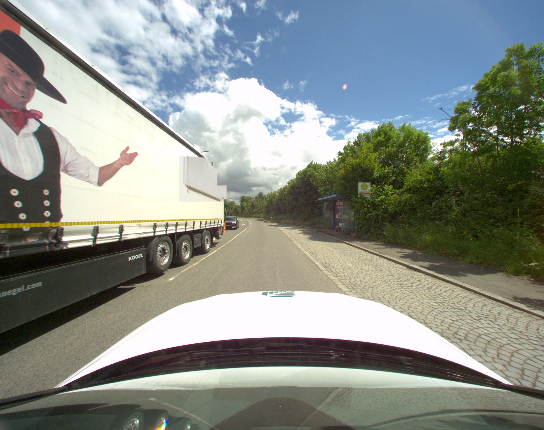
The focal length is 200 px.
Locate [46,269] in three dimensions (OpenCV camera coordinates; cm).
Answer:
(-340, 81, 301)

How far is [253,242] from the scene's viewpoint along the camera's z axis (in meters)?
11.7

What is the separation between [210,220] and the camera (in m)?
8.75

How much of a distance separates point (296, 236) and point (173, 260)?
9.64 meters

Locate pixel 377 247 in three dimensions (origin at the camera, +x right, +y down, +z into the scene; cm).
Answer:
(442, 147, 888)

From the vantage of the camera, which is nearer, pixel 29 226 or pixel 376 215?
pixel 29 226

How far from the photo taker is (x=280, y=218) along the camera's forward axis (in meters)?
42.3

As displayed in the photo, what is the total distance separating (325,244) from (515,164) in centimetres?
776

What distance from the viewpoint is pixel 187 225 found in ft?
21.6

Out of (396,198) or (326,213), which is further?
(326,213)

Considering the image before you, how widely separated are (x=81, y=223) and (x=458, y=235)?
37.4 ft

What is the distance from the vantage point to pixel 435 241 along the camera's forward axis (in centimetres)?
807

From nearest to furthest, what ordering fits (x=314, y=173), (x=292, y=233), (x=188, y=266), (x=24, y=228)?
1. (x=24, y=228)
2. (x=188, y=266)
3. (x=292, y=233)
4. (x=314, y=173)

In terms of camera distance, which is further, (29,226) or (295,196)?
(295,196)

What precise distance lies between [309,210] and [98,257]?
25621 mm

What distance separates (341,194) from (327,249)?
22.6 feet

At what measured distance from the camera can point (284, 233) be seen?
53.3ft

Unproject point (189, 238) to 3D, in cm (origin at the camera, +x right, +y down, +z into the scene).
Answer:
(-289, 83, 685)

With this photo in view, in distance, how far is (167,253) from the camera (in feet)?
17.9

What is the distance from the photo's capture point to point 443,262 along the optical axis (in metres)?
6.30

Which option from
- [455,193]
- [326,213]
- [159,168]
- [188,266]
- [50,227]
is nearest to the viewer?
[50,227]

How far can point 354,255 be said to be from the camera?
7.64m

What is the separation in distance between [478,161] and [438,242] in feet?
12.6
